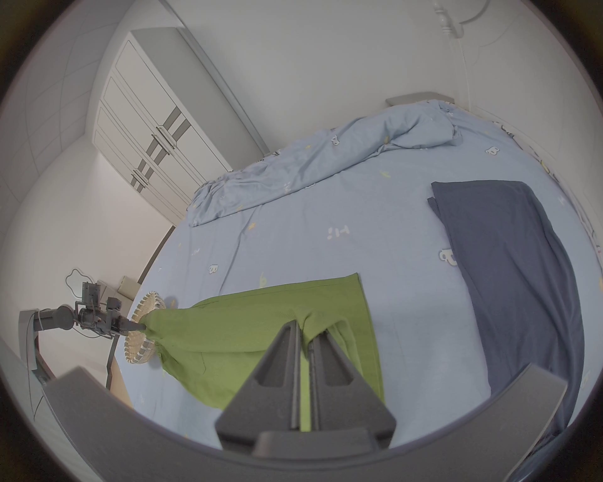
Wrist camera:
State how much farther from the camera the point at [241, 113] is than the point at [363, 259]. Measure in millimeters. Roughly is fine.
909 mm
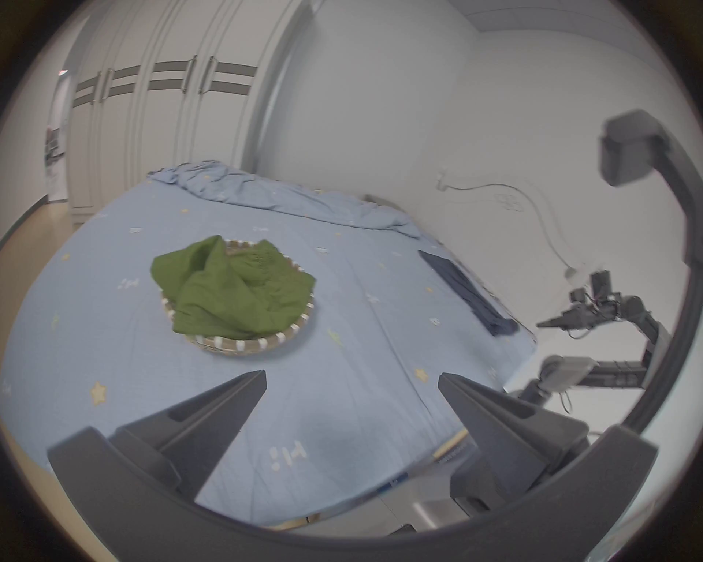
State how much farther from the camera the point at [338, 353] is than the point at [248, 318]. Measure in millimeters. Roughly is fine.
122 mm
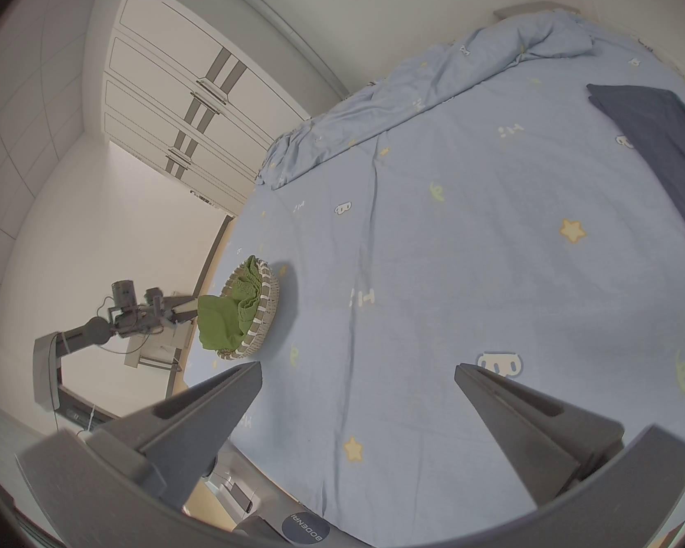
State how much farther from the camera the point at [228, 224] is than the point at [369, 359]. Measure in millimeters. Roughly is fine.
3172 mm
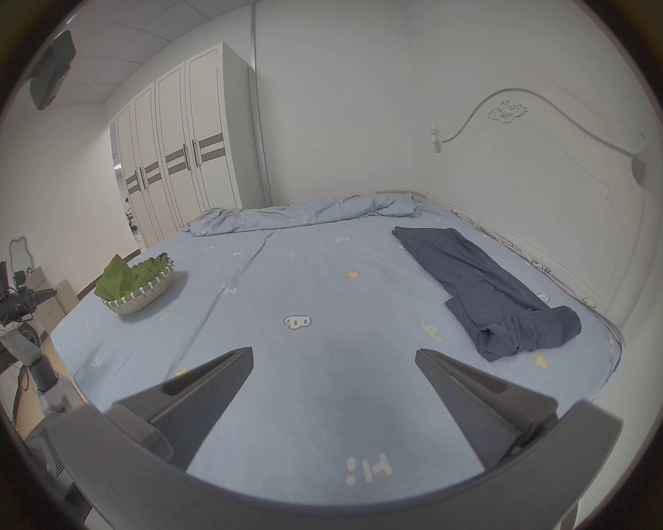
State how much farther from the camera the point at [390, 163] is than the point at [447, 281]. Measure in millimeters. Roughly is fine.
1243 mm
